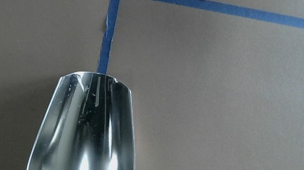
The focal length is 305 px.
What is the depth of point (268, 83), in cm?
32.4
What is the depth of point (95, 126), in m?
0.298
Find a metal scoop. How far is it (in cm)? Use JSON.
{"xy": [81, 158], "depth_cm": 29.0}
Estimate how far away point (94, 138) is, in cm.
29.6
